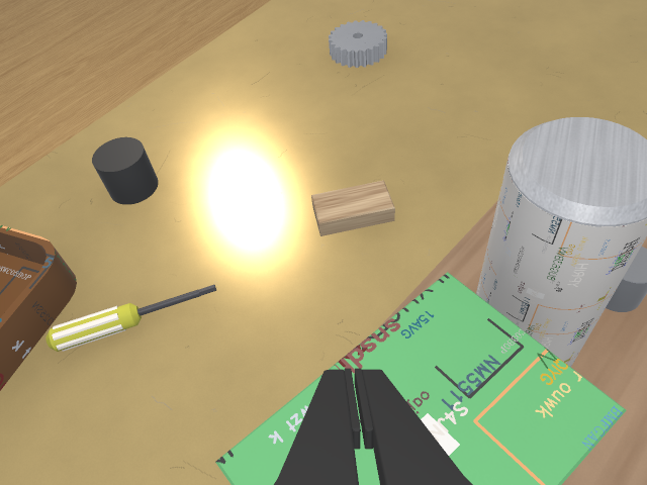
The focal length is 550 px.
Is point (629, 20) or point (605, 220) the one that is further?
point (629, 20)

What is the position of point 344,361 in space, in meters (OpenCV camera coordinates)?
(0.007, 0.042, 0.193)

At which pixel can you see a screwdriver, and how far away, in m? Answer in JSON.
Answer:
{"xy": [109, 321], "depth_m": 0.308}

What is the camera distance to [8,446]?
28.0 centimetres

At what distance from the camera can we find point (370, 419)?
12.2cm

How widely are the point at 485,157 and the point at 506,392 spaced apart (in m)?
0.238

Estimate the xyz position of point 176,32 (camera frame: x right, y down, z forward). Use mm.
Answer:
(-534, -762, 1983)

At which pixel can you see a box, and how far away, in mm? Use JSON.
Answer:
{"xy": [459, 396], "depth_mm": 181}

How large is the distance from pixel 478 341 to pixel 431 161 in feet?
0.707

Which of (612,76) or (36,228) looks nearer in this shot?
(36,228)

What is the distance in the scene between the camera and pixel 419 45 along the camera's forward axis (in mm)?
480

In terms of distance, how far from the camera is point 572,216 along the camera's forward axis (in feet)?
0.574

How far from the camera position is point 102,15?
2114 mm

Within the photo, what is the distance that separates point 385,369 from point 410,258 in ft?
0.500

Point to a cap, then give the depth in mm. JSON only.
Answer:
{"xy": [125, 170], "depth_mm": 362}

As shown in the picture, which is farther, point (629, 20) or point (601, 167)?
point (629, 20)

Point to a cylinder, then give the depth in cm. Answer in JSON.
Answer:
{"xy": [631, 285], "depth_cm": 27.8}

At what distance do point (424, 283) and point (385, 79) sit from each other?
0.208 meters

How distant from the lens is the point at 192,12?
81.43 inches

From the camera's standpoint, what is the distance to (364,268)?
1.091 ft

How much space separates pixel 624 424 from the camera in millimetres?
260

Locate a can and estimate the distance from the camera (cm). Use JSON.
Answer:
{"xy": [565, 228], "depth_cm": 17.9}

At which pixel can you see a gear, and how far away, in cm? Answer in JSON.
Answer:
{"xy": [358, 43], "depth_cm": 46.3}
